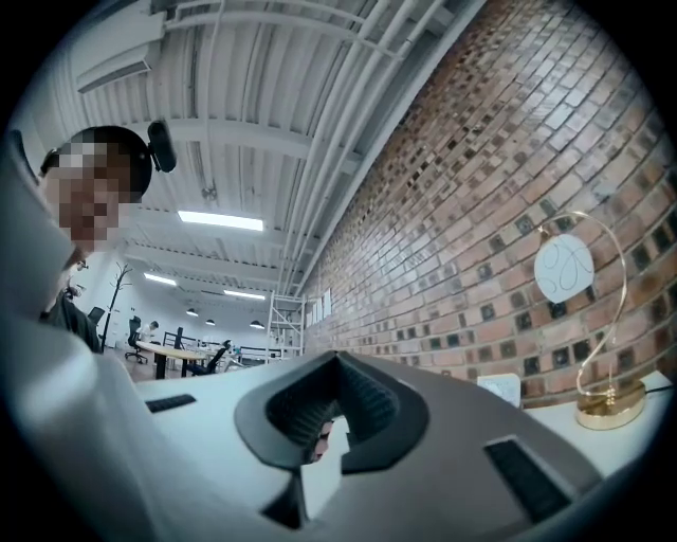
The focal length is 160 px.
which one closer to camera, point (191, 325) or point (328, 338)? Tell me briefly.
In the depth comparison of point (191, 325) and point (328, 338), the closer one is point (328, 338).
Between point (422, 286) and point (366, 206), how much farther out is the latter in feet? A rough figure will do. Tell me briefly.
The additional distance from the camera to point (366, 206), beyond point (422, 286), is 2 ft.
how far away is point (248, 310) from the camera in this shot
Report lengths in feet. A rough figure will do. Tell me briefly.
Point (248, 310) has a depth from the camera of 15 ft.
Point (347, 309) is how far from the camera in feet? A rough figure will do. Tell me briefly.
The range from the camera to point (347, 309) is 4 ft.
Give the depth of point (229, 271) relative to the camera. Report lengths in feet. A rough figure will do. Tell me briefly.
Seen from the camera, point (229, 271) lies at a depth of 12 ft.
